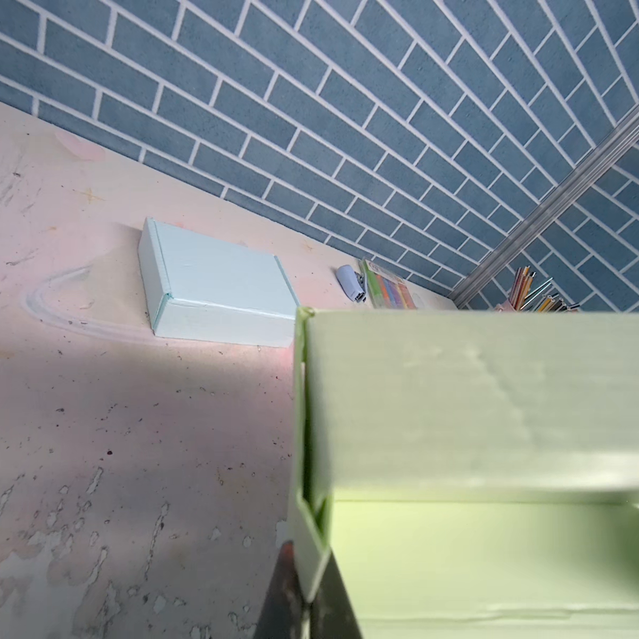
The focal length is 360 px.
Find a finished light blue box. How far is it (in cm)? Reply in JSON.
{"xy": [218, 287], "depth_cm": 33.9}
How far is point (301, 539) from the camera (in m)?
0.07
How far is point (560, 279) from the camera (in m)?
0.78
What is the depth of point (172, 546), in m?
0.23
